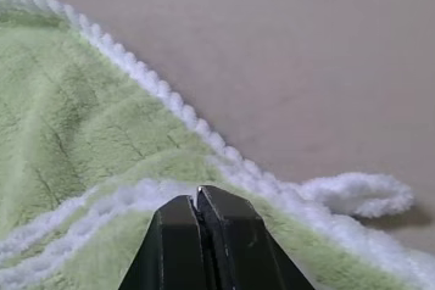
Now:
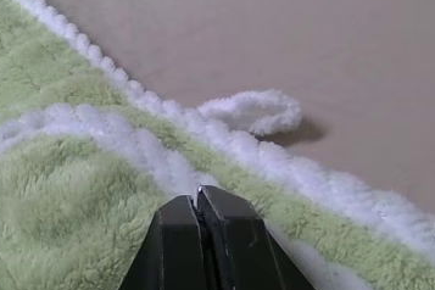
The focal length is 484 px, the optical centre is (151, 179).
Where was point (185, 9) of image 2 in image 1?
[280, 74]
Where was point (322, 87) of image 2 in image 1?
[433, 170]
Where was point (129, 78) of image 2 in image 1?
[226, 144]
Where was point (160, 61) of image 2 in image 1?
[257, 129]
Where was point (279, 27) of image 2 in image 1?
[382, 101]
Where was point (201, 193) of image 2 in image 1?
on the gripper
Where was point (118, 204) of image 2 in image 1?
out of view
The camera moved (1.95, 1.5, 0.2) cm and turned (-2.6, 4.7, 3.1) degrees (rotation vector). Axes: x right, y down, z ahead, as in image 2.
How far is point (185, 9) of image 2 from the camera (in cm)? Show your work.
Match in image 1: (280, 74)
Lens distortion: small
With the camera's turn undone = (280, 74) rotated by (2.6, -4.7, -3.1) degrees = (233, 47)
Parallax in x = 233 - 185 = 48 px
Pixels from centre = 233 - 151 = 82 px
Depth = (focal length * move right - pixels from centre * move ahead) / parallax = (484 * 1.95 - 82 * 0.2) / 48 = (943.8 - 16.4) / 48 = 927.4 / 48 = 19.3 cm
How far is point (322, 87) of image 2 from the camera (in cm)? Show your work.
Match in image 1: (433, 170)
Lens distortion: small
With the camera's turn undone = (433, 170) rotated by (2.6, -4.7, -3.1) degrees = (381, 135)
Parallax in x = 381 - 322 = 59 px
Pixels from centre = 381 - 151 = 230 px
Depth = (focal length * move right - pixels from centre * move ahead) / parallax = (484 * 1.95 - 230 * 0.2) / 59 = (943.8 - 46) / 59 = 897.8 / 59 = 15.2 cm
